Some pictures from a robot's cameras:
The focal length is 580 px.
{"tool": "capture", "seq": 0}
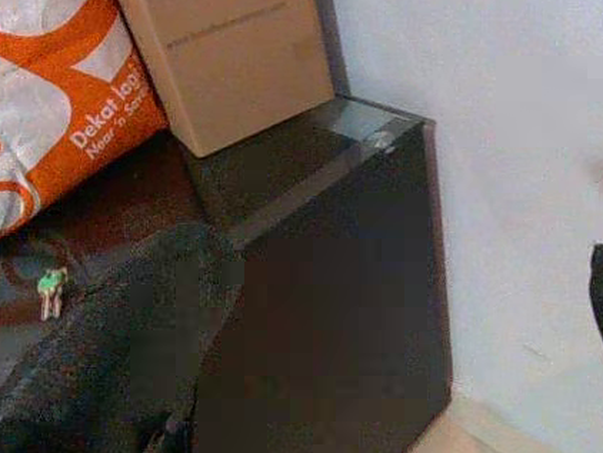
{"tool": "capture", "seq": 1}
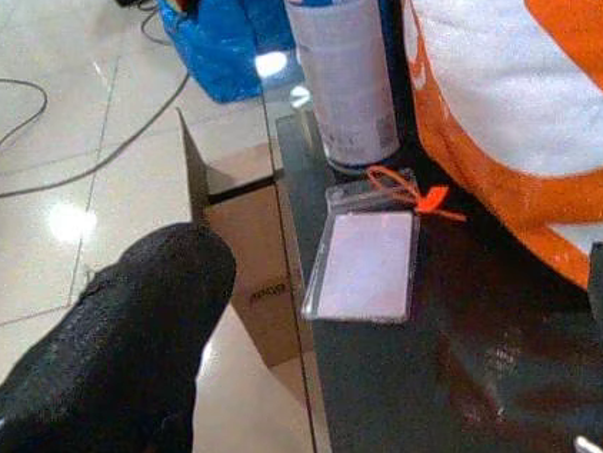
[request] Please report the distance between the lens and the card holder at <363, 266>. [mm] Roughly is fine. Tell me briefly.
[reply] Estimated at 355 mm.
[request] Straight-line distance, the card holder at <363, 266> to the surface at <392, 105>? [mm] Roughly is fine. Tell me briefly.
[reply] Roughly 116 mm.
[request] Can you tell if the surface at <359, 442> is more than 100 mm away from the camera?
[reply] yep
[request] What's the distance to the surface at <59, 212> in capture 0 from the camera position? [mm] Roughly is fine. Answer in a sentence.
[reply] The surface at <59, 212> in capture 0 sits about 602 mm away.
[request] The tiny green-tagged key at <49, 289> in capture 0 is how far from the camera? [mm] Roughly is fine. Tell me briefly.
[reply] Roughly 510 mm.
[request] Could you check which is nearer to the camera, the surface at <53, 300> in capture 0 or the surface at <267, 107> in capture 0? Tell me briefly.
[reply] Looks like the surface at <53, 300> in capture 0.
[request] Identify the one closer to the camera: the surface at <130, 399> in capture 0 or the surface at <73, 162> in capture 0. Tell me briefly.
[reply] Going with the surface at <130, 399> in capture 0.
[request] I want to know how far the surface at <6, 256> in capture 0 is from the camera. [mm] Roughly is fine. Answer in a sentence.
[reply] It's about 570 mm away.
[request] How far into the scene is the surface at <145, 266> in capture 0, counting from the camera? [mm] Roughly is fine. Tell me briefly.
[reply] Roughly 83 mm from the viewpoint.
